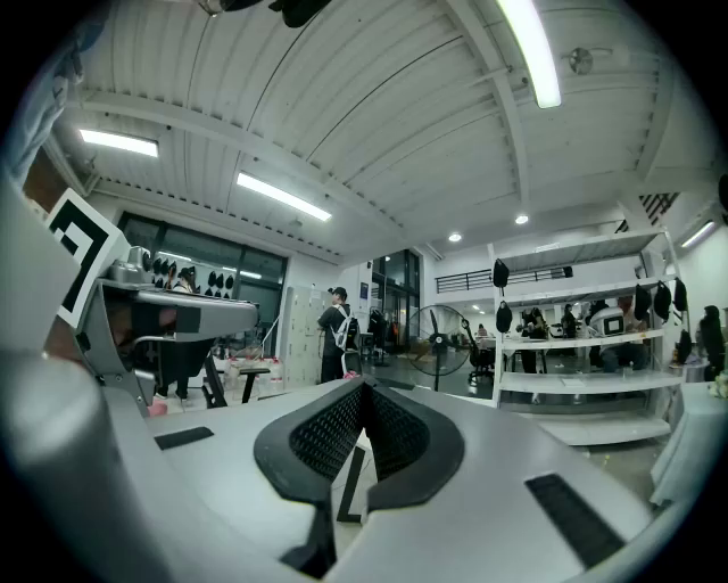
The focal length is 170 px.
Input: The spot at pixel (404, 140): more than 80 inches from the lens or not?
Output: no
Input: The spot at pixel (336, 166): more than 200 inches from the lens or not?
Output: no
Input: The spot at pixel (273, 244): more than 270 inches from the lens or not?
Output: no
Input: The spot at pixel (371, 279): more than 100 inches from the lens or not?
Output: yes
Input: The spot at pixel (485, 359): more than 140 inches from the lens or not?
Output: no
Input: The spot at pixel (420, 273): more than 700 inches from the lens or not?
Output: no
